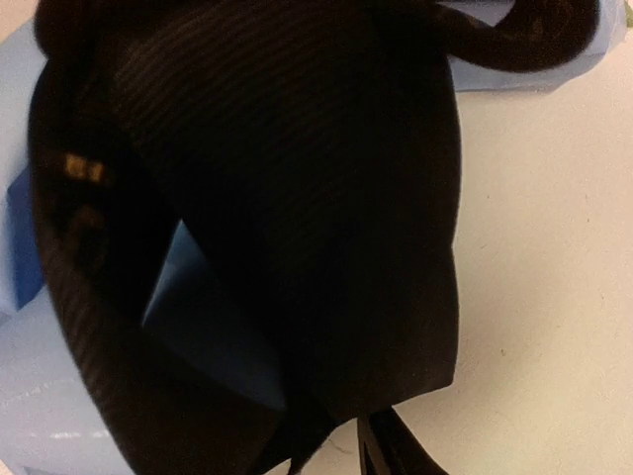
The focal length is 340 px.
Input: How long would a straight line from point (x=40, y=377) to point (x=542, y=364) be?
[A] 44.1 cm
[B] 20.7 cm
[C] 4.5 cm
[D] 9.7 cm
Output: [B] 20.7 cm
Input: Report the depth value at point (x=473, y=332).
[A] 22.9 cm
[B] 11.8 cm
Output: [B] 11.8 cm
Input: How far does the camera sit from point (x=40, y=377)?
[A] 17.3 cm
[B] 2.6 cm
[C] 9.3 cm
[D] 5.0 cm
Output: [C] 9.3 cm
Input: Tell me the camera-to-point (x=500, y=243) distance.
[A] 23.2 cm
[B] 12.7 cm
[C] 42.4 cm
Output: [B] 12.7 cm
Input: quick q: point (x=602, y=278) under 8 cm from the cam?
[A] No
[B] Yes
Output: [A] No
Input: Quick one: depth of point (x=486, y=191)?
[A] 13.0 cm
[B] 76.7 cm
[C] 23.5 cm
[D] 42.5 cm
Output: [A] 13.0 cm
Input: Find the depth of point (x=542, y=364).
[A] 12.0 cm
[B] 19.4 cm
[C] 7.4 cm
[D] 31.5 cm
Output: [A] 12.0 cm
